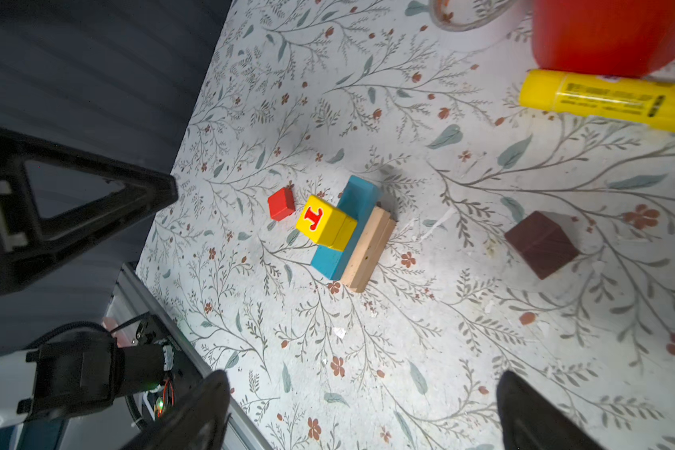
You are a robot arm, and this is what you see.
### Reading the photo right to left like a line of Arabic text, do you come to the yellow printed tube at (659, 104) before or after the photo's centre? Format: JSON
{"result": "before"}

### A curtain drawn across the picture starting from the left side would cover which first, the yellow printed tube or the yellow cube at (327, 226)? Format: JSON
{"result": "the yellow cube"}

